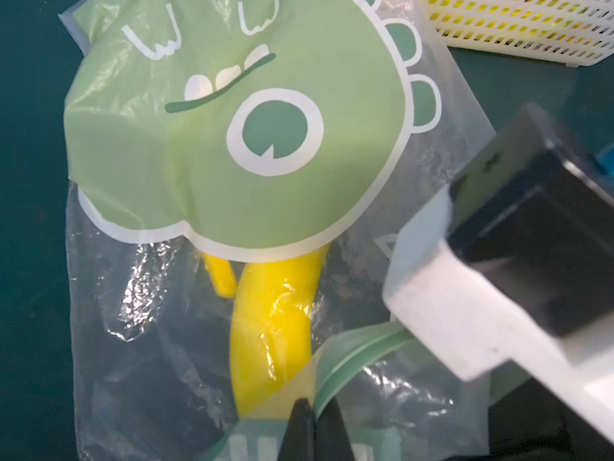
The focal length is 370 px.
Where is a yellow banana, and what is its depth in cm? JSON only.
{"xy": [269, 319], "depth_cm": 13.8}
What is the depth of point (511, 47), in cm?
31.2
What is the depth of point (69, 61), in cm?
20.8
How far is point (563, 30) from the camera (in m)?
0.30
